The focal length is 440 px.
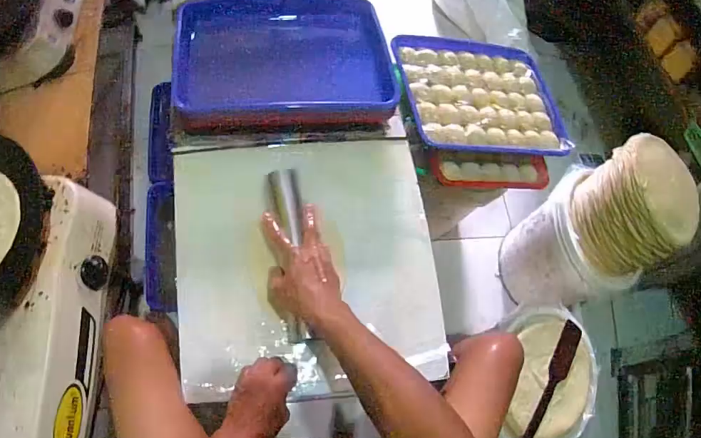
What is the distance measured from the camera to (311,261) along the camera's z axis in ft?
1.848

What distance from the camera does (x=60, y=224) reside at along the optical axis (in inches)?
20.39

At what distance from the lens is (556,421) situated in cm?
72.7

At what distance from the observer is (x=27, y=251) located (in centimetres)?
48.2

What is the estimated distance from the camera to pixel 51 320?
47.1 cm

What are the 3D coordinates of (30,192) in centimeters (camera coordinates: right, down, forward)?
(-45.3, -5.3, 51.1)

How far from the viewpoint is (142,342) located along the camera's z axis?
0.560 metres

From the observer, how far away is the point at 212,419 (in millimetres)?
496

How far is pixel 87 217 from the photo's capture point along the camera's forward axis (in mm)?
552

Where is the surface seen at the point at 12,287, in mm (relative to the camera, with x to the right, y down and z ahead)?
(-449, 82, 458)

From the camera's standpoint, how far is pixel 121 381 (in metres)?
0.512
